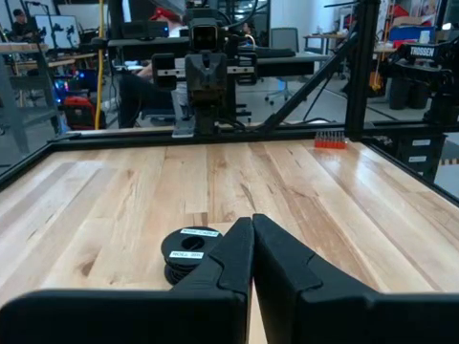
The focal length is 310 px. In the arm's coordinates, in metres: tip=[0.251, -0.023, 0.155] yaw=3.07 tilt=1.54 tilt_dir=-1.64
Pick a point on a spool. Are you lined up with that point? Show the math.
Spool: pixel (187, 245)
Where the gripper would land, going straight down: below the image
Offset right in the image ≈ -0.061 m
Offset up in the image ≈ 0.208 m
Image right, in the arm's axes = (cos(yaw), sin(yaw)) = (cos(3.07), sin(3.07)) = (-0.997, 0.072)
Image up, in the arm's axes = (-sin(yaw), cos(yaw)) = (-0.072, -0.997)
Move = offset right · image right + offset up · image up = -0.061 · (-0.997, 0.072) + 0.208 · (-0.072, -0.997) = (0.046, -0.212) m
Goal = tip + move = (0.251, -0.023) + (0.046, -0.212) = (0.297, -0.235) m
Length of the move = √(0.046² + (-0.212)²) = 0.217 m
Lined up (within 0.02 m)? 0.217 ≥ 0.02, so no
